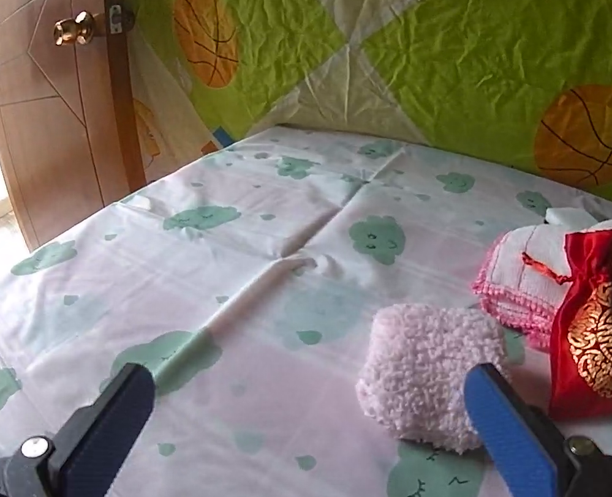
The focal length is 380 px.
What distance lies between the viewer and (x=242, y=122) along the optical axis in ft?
1.938

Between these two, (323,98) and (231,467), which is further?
(323,98)

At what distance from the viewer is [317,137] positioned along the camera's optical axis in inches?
20.48

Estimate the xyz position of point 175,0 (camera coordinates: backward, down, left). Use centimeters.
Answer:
(-48.4, -40.2, 21.0)

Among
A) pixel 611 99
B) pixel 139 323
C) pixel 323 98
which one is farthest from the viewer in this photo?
pixel 323 98

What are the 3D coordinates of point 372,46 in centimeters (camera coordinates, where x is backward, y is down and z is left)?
(-41.6, -25.4, -8.3)

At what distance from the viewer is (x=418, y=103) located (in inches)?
17.12

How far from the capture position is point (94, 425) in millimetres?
72

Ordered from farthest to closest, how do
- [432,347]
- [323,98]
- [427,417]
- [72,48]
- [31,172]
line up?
1. [31,172]
2. [72,48]
3. [323,98]
4. [432,347]
5. [427,417]

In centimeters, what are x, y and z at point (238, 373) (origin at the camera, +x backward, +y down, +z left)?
(-18.6, 6.5, 3.5)

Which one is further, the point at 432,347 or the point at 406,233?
the point at 406,233

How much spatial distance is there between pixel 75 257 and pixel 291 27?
1.288 feet

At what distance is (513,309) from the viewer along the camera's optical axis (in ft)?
0.701

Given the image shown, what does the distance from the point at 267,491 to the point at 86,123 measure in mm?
749

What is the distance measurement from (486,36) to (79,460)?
0.477 metres

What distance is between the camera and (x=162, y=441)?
0.488ft

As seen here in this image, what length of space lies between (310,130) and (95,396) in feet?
1.556

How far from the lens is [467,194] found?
0.378 m

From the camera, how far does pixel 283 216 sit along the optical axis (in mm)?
326

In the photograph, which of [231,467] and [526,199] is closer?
[231,467]

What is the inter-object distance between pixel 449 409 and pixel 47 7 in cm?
91.3

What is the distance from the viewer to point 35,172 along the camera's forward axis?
845mm

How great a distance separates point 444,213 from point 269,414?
0.251 meters
